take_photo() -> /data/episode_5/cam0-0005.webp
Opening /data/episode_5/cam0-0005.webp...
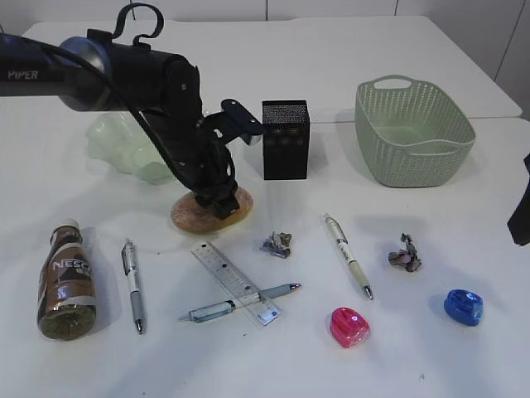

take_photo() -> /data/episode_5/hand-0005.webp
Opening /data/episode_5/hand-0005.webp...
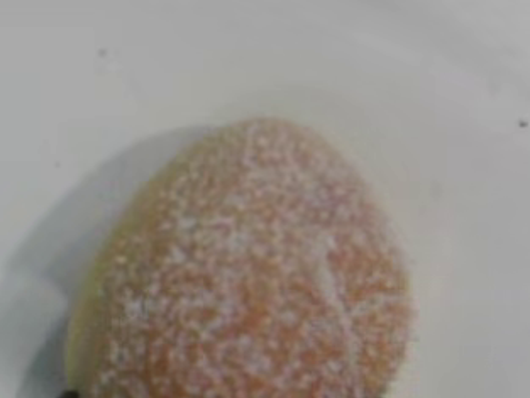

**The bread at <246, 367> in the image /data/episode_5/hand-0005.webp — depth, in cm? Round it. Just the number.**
10

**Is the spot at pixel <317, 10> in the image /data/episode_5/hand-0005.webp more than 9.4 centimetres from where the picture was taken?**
Yes.

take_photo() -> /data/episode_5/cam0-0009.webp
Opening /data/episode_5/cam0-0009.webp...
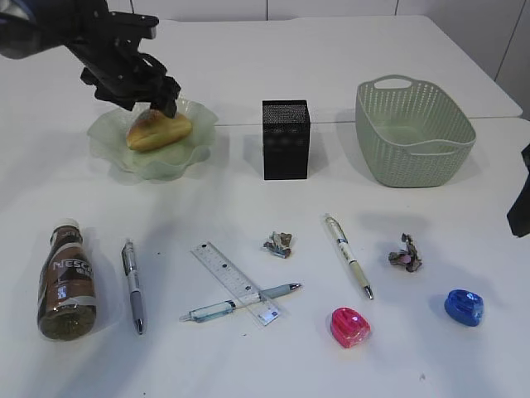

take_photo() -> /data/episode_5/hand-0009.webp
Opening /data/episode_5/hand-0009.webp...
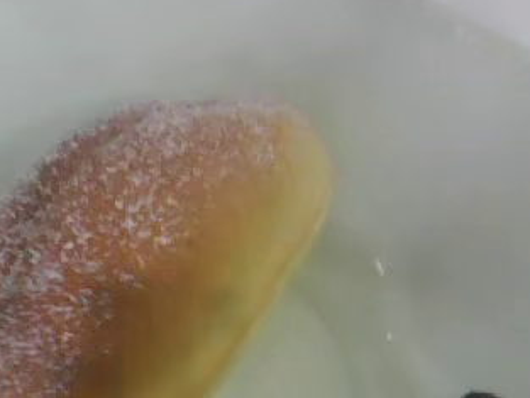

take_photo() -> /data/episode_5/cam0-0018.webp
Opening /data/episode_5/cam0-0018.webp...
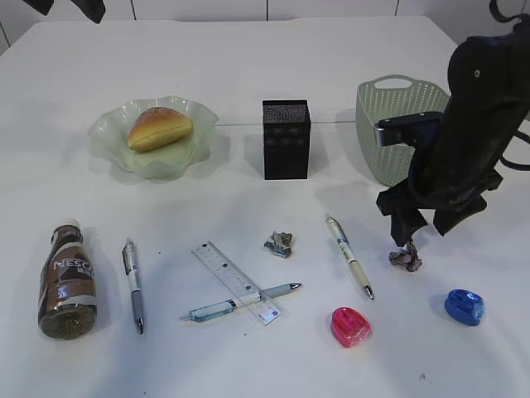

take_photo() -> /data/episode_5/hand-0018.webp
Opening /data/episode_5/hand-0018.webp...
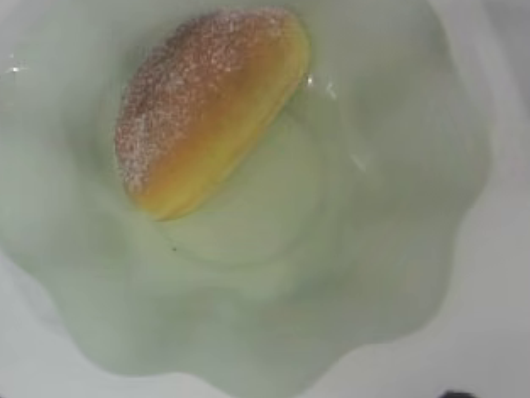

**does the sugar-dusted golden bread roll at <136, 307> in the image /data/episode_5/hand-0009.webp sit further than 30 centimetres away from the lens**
No.

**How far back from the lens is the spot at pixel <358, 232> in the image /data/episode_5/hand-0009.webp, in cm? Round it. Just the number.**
22

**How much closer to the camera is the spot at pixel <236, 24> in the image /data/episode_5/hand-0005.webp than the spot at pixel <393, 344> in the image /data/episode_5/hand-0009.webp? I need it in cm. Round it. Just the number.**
7

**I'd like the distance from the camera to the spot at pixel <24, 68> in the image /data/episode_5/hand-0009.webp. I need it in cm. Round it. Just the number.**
20

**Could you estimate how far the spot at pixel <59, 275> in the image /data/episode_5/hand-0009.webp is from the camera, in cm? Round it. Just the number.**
16

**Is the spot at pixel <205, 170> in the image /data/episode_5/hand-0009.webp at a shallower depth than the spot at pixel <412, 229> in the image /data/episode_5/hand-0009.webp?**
Yes.

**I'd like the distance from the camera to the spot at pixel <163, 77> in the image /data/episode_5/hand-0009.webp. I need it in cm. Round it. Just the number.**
20

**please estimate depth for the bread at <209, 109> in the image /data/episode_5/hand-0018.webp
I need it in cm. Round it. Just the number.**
36

